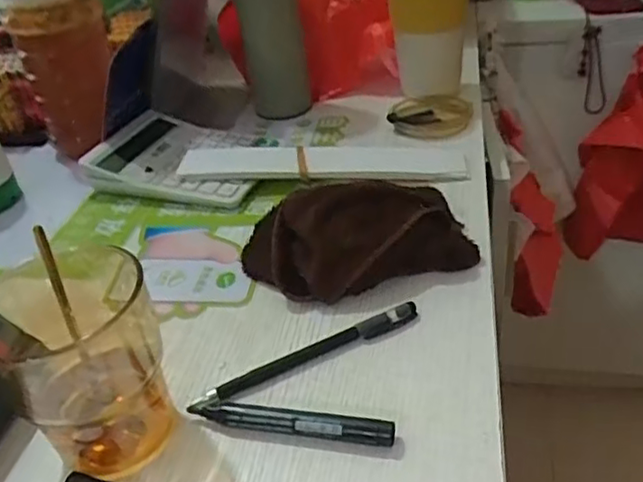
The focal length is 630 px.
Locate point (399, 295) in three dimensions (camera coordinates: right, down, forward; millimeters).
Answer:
(54, 38, 438)

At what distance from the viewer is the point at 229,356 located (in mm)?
416

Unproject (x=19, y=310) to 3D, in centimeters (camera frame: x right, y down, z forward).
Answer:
(-18.1, 4.2, 39.3)

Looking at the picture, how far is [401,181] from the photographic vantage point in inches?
22.43

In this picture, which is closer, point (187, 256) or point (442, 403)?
point (442, 403)

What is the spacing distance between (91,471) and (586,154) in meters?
0.817

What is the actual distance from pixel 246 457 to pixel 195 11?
57.1 cm

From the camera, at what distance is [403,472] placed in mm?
331

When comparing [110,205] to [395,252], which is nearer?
[395,252]

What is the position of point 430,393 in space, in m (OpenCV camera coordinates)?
(0.065, 0.091, 0.373)

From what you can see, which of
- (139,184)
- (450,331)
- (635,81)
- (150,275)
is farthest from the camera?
(635,81)

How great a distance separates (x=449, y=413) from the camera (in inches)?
14.17

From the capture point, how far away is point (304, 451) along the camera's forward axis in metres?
0.347

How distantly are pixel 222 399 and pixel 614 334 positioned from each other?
3.441 feet

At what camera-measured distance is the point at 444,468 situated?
0.331 metres

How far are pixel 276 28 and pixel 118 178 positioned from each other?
0.726 feet

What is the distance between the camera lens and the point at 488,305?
420 millimetres

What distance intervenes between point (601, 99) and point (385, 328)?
3.065ft

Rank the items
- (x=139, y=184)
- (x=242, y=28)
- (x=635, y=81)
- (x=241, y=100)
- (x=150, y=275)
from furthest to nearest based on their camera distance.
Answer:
(x=635, y=81)
(x=241, y=100)
(x=242, y=28)
(x=139, y=184)
(x=150, y=275)

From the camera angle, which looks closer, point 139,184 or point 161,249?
point 161,249

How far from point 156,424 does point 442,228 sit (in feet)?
0.758

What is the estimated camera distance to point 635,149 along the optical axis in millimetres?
939

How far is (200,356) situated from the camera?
1.382 feet
